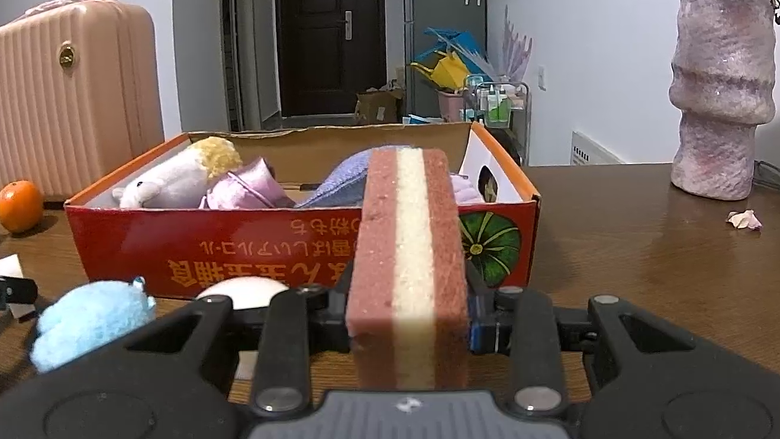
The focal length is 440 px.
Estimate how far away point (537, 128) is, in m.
1.836
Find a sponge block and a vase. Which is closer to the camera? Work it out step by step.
Sponge block: at (408, 311), depth ≈ 9.6 cm
Vase: at (723, 63), depth ≈ 36.4 cm
Comparison: 9.6 < 36.4
Closer: sponge block
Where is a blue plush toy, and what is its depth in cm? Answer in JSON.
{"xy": [95, 314], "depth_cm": 18.1}
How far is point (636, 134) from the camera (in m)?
1.005
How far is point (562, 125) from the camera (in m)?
1.534
